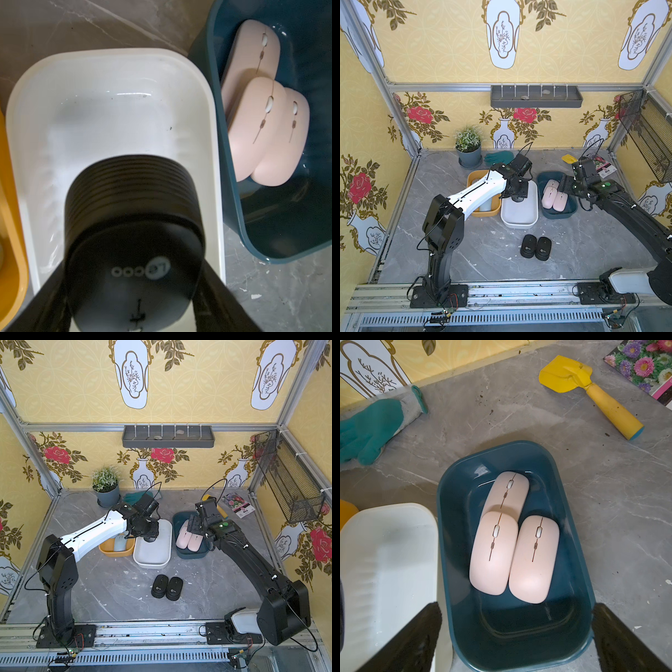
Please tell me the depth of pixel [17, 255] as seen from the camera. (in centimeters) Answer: 12.2cm
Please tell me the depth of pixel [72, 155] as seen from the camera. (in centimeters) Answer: 18.3cm
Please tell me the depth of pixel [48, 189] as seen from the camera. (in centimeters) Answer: 17.8cm
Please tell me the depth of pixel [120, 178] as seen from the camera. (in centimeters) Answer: 6.5cm
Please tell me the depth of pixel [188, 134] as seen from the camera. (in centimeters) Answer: 20.0cm
